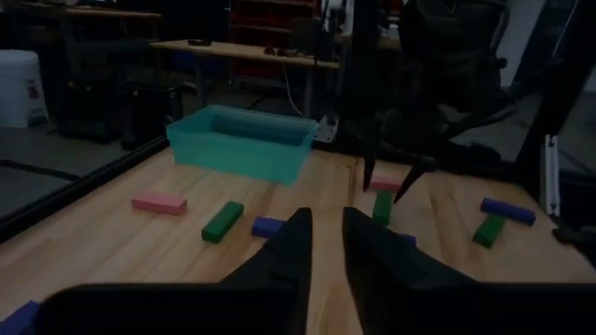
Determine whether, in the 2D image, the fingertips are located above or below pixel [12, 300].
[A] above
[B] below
[A]
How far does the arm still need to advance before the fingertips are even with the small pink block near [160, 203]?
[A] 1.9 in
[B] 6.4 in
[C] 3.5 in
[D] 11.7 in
[D]
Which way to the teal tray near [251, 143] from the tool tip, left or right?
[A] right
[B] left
[B]
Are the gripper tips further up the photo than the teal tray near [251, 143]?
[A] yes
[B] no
[B]
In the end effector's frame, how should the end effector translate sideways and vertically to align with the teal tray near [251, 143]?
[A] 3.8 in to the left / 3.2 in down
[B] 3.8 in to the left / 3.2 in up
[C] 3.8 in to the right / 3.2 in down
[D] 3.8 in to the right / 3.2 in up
[A]
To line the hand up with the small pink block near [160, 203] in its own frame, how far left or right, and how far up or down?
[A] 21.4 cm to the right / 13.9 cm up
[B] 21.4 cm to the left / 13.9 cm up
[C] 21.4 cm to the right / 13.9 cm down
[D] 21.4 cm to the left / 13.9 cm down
[D]
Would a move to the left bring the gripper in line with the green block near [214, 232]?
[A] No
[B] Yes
[B]
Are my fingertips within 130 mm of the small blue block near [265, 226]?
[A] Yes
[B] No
[B]
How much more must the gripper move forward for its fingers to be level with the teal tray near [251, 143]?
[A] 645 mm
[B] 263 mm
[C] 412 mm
[C]
